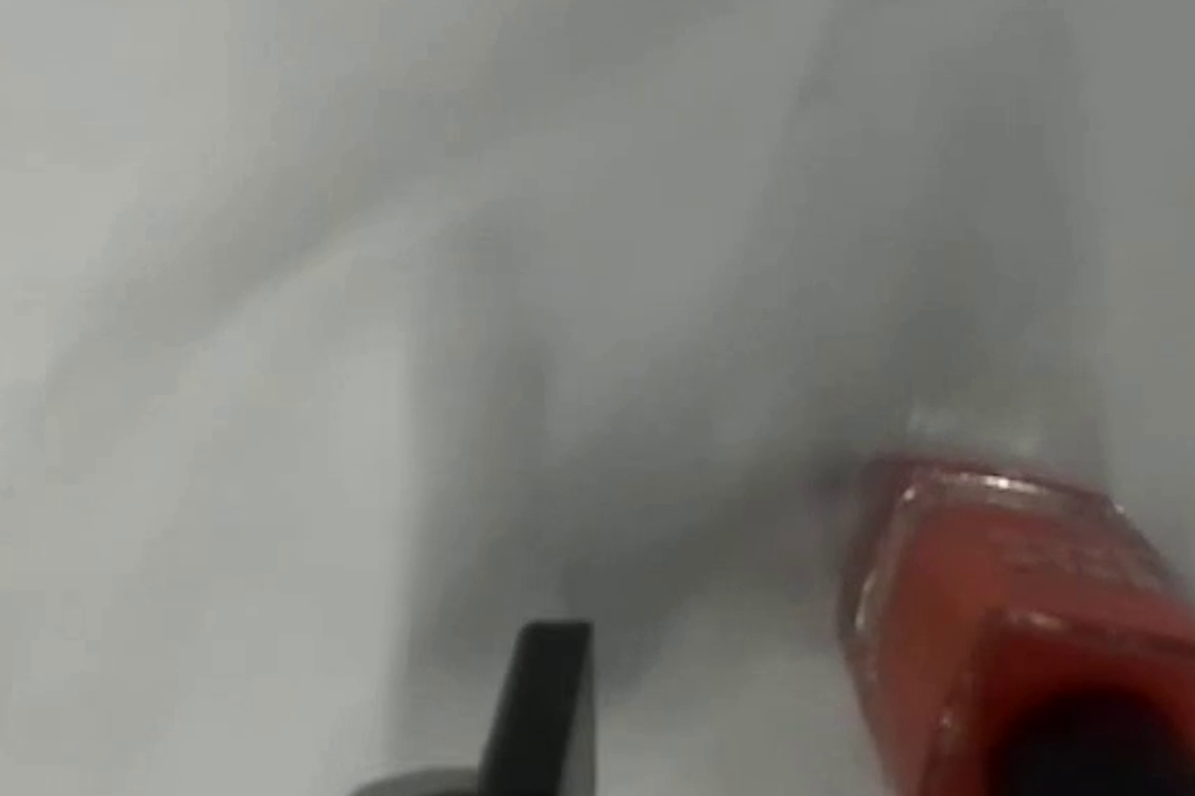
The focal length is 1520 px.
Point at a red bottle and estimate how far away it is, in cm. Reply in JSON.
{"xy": [1011, 595], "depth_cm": 13.9}
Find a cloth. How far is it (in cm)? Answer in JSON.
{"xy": [217, 179], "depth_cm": 16.2}
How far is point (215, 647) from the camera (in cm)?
17.7
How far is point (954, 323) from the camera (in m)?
0.17
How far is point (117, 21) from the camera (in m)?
0.16
